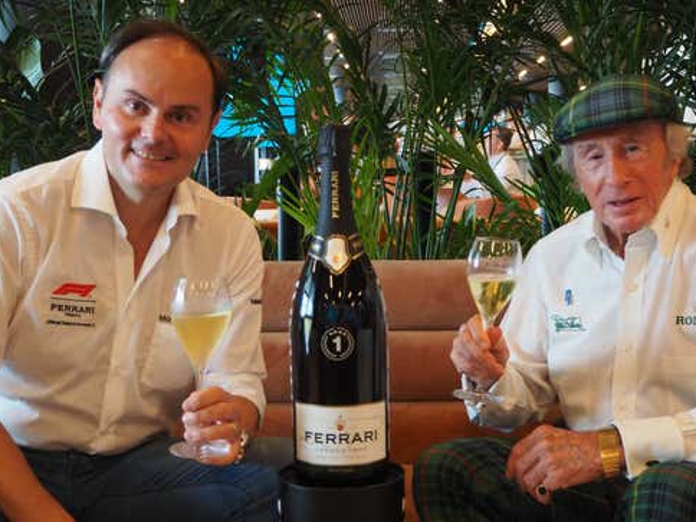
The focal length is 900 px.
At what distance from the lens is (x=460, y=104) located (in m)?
3.15

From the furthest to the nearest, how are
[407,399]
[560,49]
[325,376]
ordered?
1. [560,49]
2. [407,399]
3. [325,376]

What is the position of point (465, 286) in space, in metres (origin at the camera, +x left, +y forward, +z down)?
(-0.30, 2.35, 0.07)

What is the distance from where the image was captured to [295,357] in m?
1.23

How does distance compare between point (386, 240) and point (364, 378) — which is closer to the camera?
point (364, 378)

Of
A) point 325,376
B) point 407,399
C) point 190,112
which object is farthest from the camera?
point 407,399

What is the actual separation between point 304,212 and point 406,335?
3.12ft

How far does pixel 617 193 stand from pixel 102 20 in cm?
174

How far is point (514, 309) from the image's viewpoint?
1.86 metres

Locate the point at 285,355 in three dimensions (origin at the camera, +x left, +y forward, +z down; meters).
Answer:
(0.16, 2.30, 0.24)

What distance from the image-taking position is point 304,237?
3384 mm

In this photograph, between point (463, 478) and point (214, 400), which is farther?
point (463, 478)

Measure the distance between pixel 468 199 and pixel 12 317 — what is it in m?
3.76

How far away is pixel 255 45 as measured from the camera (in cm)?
311

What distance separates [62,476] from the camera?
5.30 ft

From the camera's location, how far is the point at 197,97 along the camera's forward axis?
156 centimetres

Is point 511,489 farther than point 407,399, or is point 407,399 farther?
point 407,399

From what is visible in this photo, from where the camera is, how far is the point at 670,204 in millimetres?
1663

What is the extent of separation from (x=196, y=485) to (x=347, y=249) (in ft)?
1.90

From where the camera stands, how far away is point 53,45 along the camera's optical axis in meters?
3.44

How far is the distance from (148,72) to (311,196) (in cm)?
164

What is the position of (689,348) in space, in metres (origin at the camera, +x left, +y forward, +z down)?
(-0.61, 1.61, 0.16)

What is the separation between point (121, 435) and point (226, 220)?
1.48 feet
